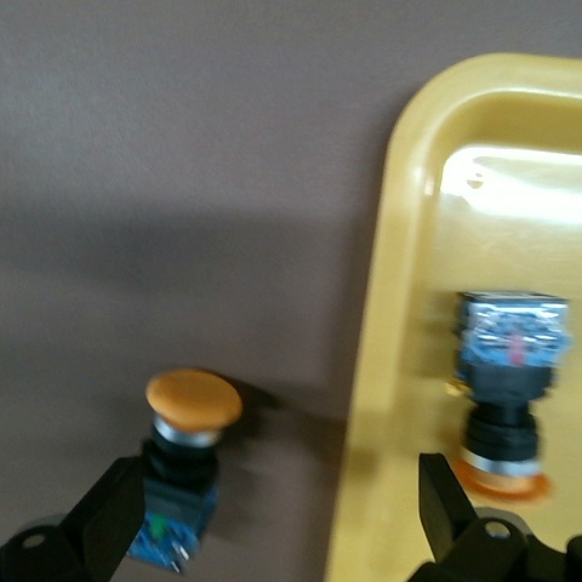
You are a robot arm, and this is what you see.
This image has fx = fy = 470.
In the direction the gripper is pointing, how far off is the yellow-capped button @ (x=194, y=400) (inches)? 1.1 inches
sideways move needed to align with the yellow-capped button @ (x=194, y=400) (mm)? left 37 millimetres
